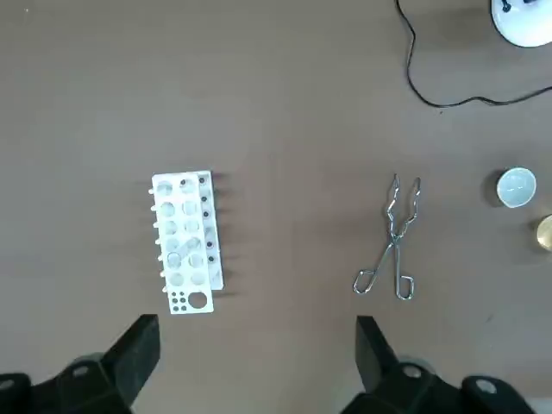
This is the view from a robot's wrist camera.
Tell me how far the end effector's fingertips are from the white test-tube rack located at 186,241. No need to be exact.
My estimate: 38 centimetres.

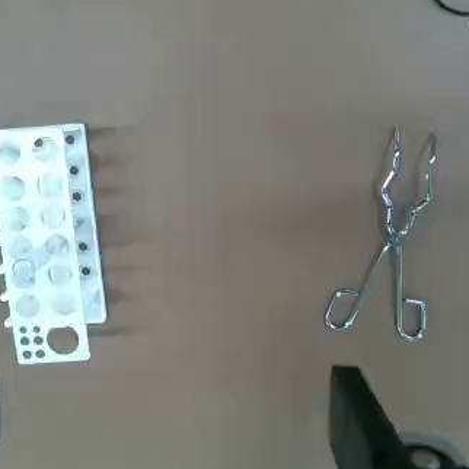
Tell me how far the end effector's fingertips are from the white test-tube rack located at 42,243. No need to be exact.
My estimate: 39 centimetres.

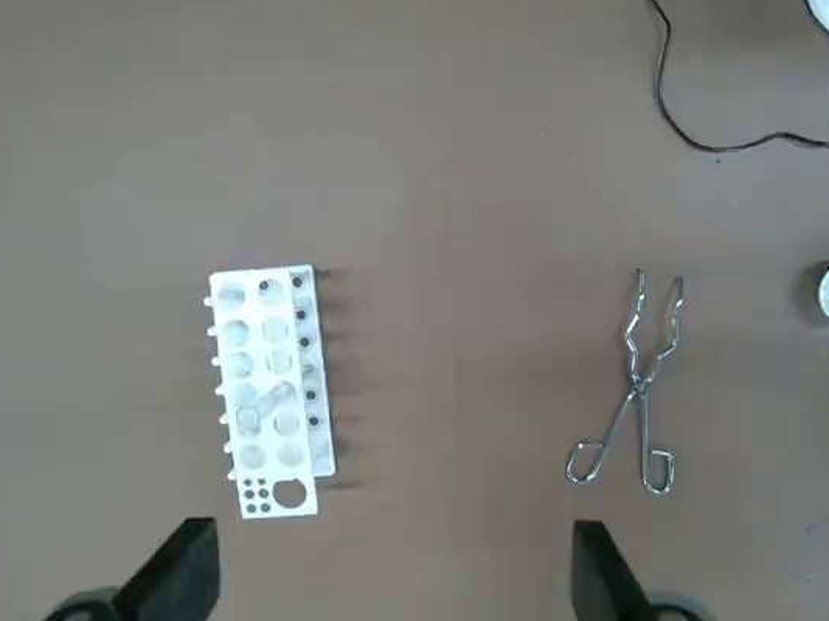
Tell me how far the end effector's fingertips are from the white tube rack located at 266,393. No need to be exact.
My estimate: 40 centimetres.

